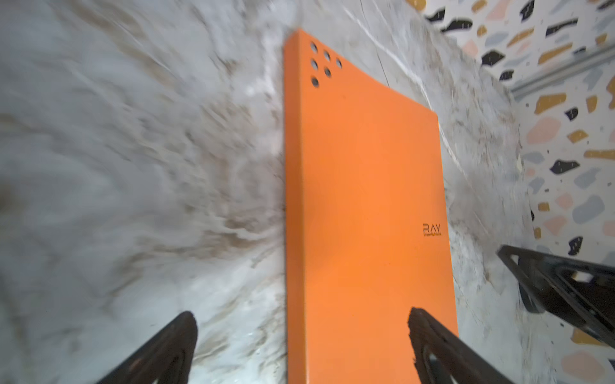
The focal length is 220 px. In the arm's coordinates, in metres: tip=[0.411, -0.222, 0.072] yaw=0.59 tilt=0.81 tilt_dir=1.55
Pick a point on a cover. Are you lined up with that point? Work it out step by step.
Cover: at (365, 216)
Spot straight below the gripper: (253, 296)
Offset right in the image ≈ 0.091 m
Offset up in the image ≈ 0.053 m
Image right, in the arm's axes = (cos(yaw), sin(yaw)) = (cos(0.59), sin(0.59)) = (0.831, 0.556)
Image up, in the arm's axes = (-sin(yaw), cos(yaw)) = (-0.556, 0.831)
Move = offset right · image right + offset up · image up = 0.091 · (0.831, 0.556) + 0.053 · (-0.556, 0.831) = (0.046, 0.095) m
New position = tip + move = (0.411, -0.222) + (0.046, 0.095) = (0.457, -0.127) m
Length of the move = √(0.046² + 0.095²) = 0.106 m
Lined up (within 0.02 m)? 0.106 ≥ 0.02, so no
